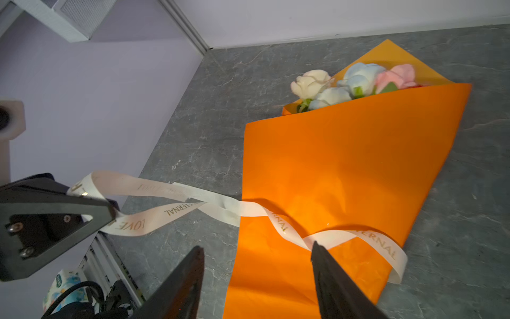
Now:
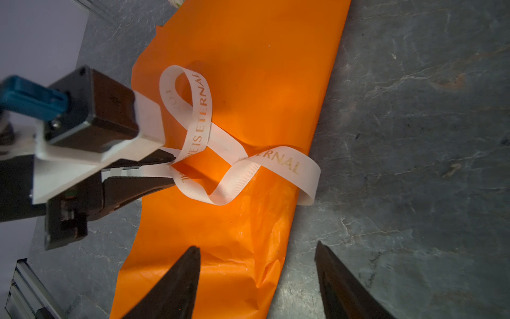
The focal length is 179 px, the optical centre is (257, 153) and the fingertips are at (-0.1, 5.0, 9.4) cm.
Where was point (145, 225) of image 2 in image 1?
[243, 251]
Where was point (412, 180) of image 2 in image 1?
[481, 294]
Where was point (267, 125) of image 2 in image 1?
[370, 213]
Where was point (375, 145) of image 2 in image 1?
[452, 256]
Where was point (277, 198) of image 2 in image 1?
[372, 271]
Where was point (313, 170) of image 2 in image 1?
[402, 258]
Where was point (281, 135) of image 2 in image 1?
[381, 225]
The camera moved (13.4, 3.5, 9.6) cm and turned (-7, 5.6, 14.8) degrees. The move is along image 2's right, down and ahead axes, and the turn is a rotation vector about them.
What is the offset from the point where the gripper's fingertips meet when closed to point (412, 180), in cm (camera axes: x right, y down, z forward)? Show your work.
Same point in image 1: (481, 294)
Lens distortion: small
With the camera's turn undone = (481, 294) rotated by (7, -5.6, -14.8) degrees = (450, 201)
Shift in x = 450 − 412 = 38 px
Pixels from centre = 450 − 257 = 193 px
Depth = (focal length × move right − pixels from centre × move ahead) / shift = (179 × 13.4 − 193 × 9.6) / 38 = (2398.6 − 1852.8) / 38 = 545.8 / 38 = 14.4 cm
Right of the camera = (x − centre x) × depth / focal length = (412 − 257) × 14.4 / 179 = 12.5 cm
Down from the camera = (y − centre y) × depth / focal length = (180 − 153) × 14.4 / 179 = 2.2 cm
Offset = (right, down, depth) − fingertips = (12.5, 2.2, 14.4) − (-0.1, 5.0, 9.4) = (12.6, -2.8, 5.0) cm
Between the fingers? no
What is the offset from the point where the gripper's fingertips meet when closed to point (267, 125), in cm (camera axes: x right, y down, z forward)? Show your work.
Same point in image 1: (370, 213)
Lens distortion: small
With the camera's turn undone = (370, 213) rotated by (7, -5.6, -14.8) degrees = (353, 161)
Shift in x = 353 − 267 = 86 px
Pixels from centre = 353 − 257 = 96 px
Depth = (focal length × move right − pixels from centre × move ahead) / shift = (179 × 13.4 − 96 × 9.6) / 86 = (2398.6 − 921.6) / 86 = 1477 / 86 = 17.2 cm
Right of the camera ≈ 0.9 cm
Down from the camera ≈ -2.5 cm
Offset = (right, down, depth) − fingertips = (0.9, -2.5, 17.2) − (-0.1, 5.0, 9.4) = (1.0, -7.5, 7.8) cm
Between the fingers? no
